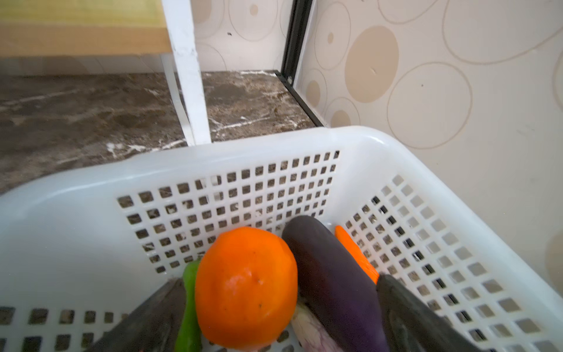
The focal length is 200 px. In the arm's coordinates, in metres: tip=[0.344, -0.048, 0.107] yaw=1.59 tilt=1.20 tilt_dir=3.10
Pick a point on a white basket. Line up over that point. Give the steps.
White basket: at (213, 159)
Going straight down, the gripper lands at: (270, 302)
Offset right in the image ≈ -0.046 m
Offset up in the image ≈ 0.069 m
Image right, in the arm's axes = (cos(yaw), sin(yaw)) = (cos(1.59), sin(1.59)) = (-0.019, 1.000)
Image up, in the arm's axes = (-sin(yaw), cos(yaw)) = (-1.000, -0.019)
Move = offset right * image right + offset up * image up = -0.046 * (-0.019, 1.000) + 0.069 * (-1.000, -0.019) = (-0.068, -0.047) m
New position = tip + move = (0.344, -0.048) + (-0.068, -0.047) = (0.276, -0.095) m
Distance to move = sqrt((-0.068)^2 + (-0.047)^2) = 0.083 m
Already lined up (within 0.02 m)? 0.083 >= 0.02, so no
